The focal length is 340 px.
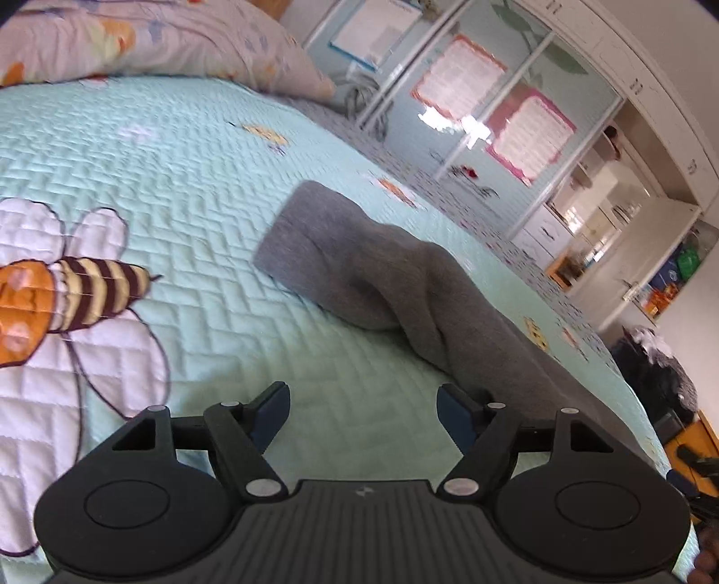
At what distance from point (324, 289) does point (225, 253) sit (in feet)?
0.245

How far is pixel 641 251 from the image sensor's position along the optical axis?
2.215 metres

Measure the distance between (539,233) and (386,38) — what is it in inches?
71.53

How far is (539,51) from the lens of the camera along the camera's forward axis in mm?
1598

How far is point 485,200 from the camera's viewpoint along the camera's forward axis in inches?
88.25

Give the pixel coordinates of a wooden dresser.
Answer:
(692, 444)

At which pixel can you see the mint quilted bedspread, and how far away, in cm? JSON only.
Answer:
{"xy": [179, 189], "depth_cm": 23.9}

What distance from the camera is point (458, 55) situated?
1771 mm

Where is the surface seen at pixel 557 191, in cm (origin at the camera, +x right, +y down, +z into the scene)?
(144.1, -87.6, 209.6)

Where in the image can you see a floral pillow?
(157, 40)

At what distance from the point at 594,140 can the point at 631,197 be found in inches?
56.33

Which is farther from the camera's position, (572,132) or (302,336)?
(572,132)

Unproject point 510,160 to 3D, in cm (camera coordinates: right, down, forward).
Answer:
(103.6, -105.7, 205.9)

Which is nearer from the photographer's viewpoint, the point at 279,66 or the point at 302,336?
the point at 302,336

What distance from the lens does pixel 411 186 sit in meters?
0.916

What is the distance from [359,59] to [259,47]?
161.0 centimetres

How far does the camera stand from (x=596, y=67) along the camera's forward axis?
1.509m

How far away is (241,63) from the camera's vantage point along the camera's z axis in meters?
0.630

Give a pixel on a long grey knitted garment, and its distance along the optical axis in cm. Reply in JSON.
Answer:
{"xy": [404, 287], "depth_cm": 23.4}

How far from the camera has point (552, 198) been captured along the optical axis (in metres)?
2.150

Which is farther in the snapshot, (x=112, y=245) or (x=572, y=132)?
(x=572, y=132)
